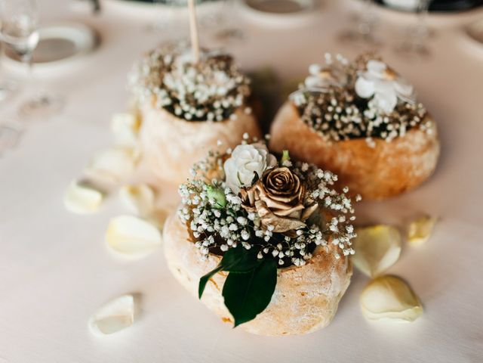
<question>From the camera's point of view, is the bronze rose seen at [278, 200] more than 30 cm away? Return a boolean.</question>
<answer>True</answer>
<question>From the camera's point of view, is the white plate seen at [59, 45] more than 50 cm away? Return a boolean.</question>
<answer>True</answer>
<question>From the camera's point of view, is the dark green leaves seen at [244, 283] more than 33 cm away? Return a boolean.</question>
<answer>True</answer>
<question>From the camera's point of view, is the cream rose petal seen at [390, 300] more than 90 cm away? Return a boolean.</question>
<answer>False</answer>
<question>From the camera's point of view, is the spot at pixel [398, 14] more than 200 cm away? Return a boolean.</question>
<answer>False</answer>
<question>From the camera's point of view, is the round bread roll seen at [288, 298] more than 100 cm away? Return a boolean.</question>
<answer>False</answer>
